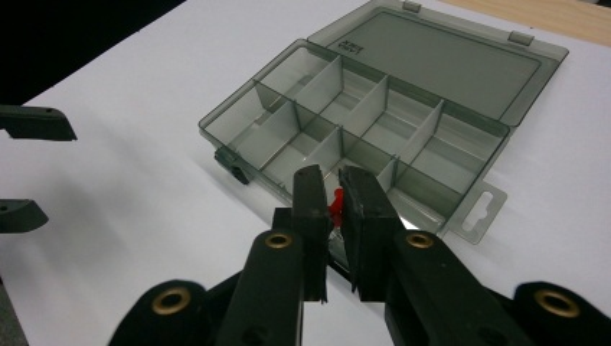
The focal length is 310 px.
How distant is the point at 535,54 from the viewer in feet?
0.924

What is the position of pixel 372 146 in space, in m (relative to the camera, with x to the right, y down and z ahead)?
(0.047, -0.018, 0.218)

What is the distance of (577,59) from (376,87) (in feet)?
0.646

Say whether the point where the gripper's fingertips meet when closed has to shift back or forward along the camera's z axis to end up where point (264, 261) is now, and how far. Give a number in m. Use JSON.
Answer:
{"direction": "back", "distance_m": 0.053}

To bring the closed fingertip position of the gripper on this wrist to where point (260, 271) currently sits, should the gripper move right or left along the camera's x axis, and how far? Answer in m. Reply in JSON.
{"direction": "left", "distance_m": 0.017}

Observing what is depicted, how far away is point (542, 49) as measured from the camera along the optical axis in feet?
0.924

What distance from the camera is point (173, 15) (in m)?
0.432

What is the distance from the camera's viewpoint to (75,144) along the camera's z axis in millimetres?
324

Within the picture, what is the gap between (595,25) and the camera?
321 millimetres

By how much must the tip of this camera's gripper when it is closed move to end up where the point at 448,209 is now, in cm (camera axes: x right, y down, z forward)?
(8.8, 1.8, 9.8)

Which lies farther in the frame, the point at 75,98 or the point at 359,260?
the point at 75,98

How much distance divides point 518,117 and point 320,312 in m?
0.218

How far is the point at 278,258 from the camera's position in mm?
61

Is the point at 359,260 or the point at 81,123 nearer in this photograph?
the point at 359,260

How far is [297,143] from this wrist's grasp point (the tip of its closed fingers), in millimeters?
172

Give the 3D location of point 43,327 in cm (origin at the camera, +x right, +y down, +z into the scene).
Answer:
(-19.1, 11.4, 22.8)

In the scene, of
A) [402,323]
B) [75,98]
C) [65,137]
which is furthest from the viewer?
[75,98]

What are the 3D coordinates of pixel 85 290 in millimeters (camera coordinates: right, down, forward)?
(-168, 91, 238)

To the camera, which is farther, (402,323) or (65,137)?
(65,137)

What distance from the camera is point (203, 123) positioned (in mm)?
256

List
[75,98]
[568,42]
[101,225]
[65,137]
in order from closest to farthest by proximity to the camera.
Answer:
[65,137], [101,225], [568,42], [75,98]

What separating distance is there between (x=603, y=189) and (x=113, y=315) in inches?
14.18

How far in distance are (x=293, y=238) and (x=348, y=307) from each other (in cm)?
15.9

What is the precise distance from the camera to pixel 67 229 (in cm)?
27.0

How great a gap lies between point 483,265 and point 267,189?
0.538 feet

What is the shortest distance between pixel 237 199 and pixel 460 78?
0.229 meters

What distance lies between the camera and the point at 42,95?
14.88 inches
